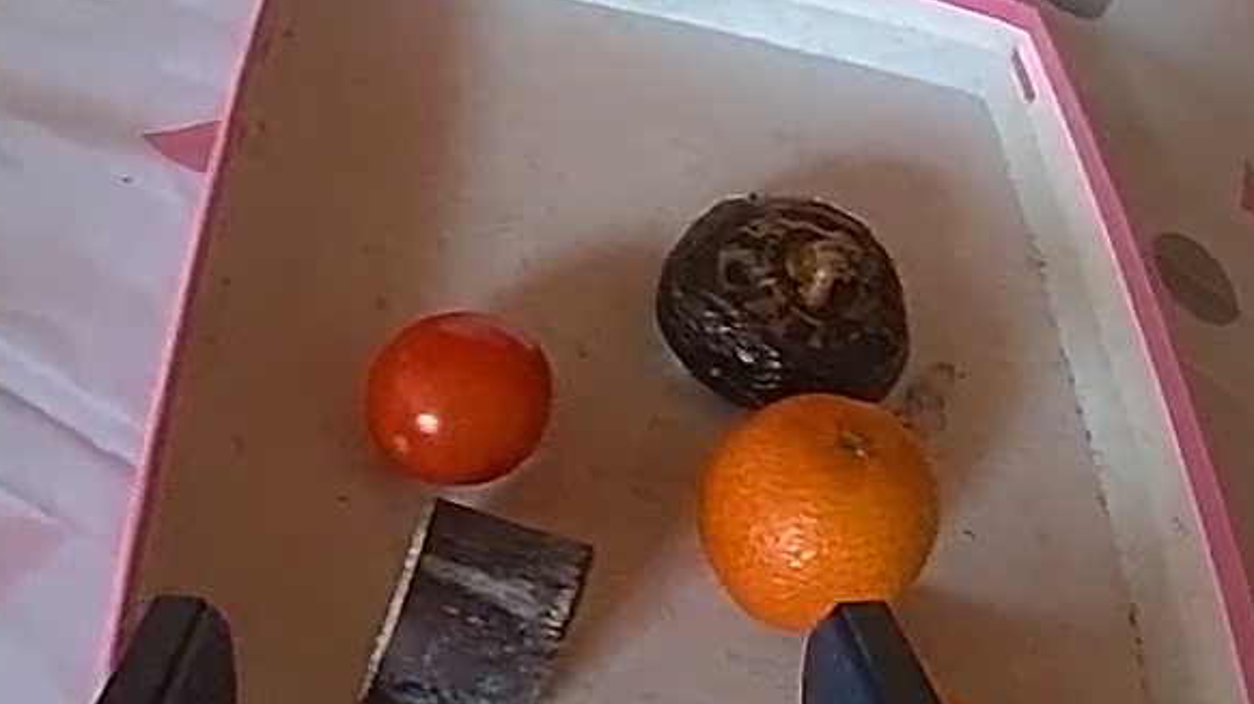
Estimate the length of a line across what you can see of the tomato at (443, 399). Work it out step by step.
Physical span: about 2.9 cm
Edge pixels: (365, 399), (550, 399)
Span in pixels = 550 - 365 = 185 px
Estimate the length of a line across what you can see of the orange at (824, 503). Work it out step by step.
Physical span: about 3.7 cm
Edge pixels: (705, 548), (927, 465)
Span in pixels = sqrt((927 - 705)^2 + (548 - 465)^2) = 237 px
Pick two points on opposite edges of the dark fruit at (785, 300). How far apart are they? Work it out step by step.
Physical span: about 4.7 cm
Edge pixels: (655, 307), (903, 294)
Span in pixels = sqrt((903 - 655)^2 + (307 - 294)^2) = 248 px
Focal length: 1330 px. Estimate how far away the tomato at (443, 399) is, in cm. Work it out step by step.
Distance = focal length * physical span / span in pixels = 1330 * 2.9 / 185 = 20.8 cm
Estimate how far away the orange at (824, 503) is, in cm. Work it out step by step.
Distance = focal length * physical span / span in pixels = 1330 * 3.7 / 237 = 20.8 cm
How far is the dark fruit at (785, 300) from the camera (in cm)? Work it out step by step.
Distance = focal length * physical span / span in pixels = 1330 * 4.7 / 248 = 25.2 cm
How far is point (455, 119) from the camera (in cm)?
27.7
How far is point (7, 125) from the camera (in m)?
0.250
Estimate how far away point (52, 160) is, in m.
0.247
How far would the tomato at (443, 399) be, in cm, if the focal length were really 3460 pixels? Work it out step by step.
Distance = focal length * physical span / span in pixels = 3460 * 2.9 / 185 = 54.2 cm
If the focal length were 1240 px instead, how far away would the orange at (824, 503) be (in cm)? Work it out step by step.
Distance = focal length * physical span / span in pixels = 1240 * 3.7 / 237 = 19.4 cm
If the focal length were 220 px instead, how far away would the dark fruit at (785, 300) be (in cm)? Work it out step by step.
Distance = focal length * physical span / span in pixels = 220 * 4.7 / 248 = 4.2 cm
